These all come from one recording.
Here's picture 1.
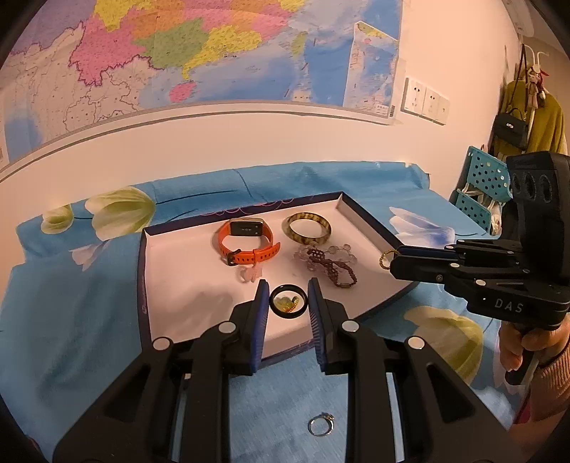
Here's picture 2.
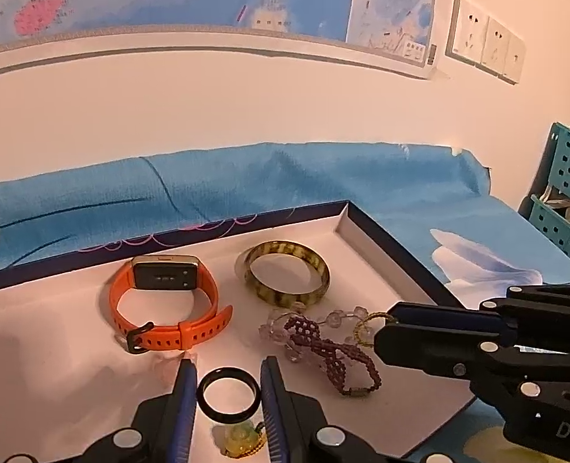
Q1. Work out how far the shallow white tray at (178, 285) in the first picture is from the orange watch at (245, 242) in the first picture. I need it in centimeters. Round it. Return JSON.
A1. {"value_cm": 10}

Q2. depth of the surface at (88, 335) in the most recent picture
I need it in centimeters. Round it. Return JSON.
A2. {"value_cm": 18}

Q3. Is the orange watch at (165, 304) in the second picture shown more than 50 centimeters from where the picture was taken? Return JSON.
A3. {"value": false}

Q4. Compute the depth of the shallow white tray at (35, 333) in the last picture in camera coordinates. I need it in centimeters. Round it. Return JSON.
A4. {"value_cm": 17}

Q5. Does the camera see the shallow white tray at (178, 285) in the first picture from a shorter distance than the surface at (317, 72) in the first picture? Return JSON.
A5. {"value": true}

